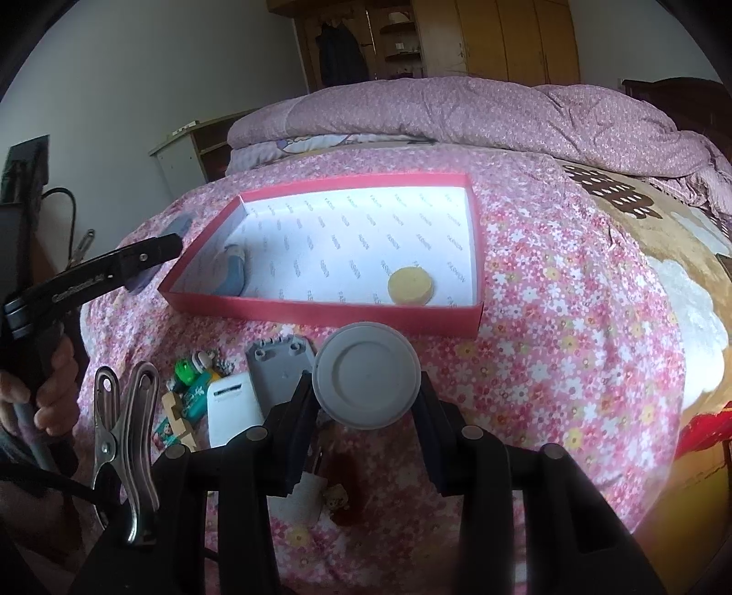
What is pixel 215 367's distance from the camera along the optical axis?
19.3cm

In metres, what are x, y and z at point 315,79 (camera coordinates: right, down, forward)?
(-0.625, -2.814, 2.602)

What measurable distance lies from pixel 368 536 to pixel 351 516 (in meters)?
0.02

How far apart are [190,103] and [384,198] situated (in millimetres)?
2032

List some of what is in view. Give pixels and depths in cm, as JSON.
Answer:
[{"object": "red box", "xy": [320, 311], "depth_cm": 17.9}]

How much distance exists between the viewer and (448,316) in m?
0.16

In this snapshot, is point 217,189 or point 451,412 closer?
point 451,412

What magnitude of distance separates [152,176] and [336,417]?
1848mm

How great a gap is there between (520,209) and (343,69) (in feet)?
11.13

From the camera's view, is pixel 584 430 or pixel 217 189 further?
pixel 217 189

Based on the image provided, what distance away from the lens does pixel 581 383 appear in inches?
5.03

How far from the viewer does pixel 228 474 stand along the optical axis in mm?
57

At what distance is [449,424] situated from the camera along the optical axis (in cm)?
8.2

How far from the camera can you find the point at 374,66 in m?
2.35

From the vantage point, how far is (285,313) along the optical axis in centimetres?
19.2

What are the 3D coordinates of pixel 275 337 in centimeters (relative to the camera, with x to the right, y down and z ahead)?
(-6.7, 2.2, 20.0)

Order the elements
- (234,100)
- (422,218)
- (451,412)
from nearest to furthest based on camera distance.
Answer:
1. (451,412)
2. (422,218)
3. (234,100)

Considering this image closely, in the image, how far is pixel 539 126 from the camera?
481 mm
